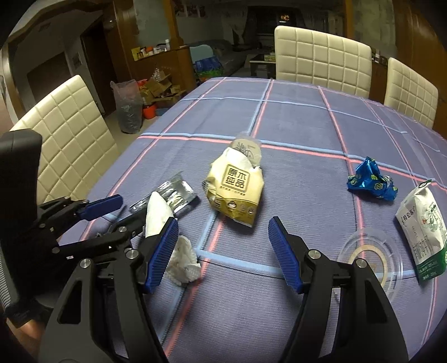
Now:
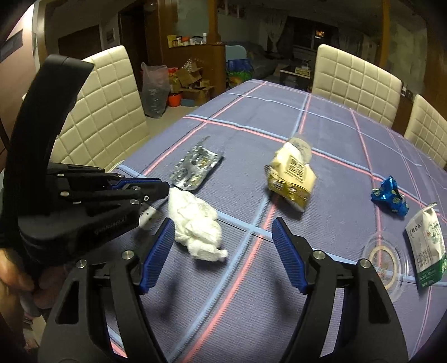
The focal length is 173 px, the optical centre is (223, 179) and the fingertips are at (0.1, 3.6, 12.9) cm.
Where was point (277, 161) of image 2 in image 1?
[211, 176]
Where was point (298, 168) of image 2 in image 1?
[238, 178]
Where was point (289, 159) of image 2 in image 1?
[226, 170]
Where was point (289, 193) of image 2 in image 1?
[228, 210]
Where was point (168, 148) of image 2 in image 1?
[122, 175]
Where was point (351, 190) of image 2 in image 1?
[321, 183]
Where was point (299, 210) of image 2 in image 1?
[246, 226]
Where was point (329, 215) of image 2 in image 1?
[295, 219]
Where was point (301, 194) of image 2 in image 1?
[244, 209]
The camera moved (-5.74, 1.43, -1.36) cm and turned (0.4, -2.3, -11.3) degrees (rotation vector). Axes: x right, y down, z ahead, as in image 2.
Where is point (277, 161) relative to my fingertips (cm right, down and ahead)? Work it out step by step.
Same point in image 1: (211, 176)
Lens distortion: small
Without the rotation = (211, 176) rotated by (-0.4, 2.3, 11.3) degrees = (219, 176)
Shift in x = 219 − 277 = -58 px
Pixels from centre = 219 − 223 = -4 px
Depth = (focal length × move right − pixels from centre × move ahead) / shift = (173 × (-5.74) − (-4) × (-1.36)) / (-58) = (-993.02 − 5.44) / (-58) = -998.46 / (-58) = 17.2 cm
Right of the camera ≈ 5.6 cm
Down from the camera ≈ -1.8 cm
Offset = (right, down, depth) − fingertips = (5.6, -1.8, 17.2) − (0.1, 3.6, 12.9) = (5.5, -5.4, 4.3) cm
Between the fingers? no
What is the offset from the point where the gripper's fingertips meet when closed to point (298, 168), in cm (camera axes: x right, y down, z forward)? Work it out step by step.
Same point in image 1: (238, 178)
Lens distortion: too large to triangulate
Depth ≈ 16.4 cm
Right of the camera ≈ 7.7 cm
Down from the camera ≈ -1.1 cm
Offset = (right, down, depth) − fingertips = (7.7, -1.1, 16.4) − (0.1, 3.6, 12.9) = (7.6, -4.7, 3.5) cm
Between the fingers? no
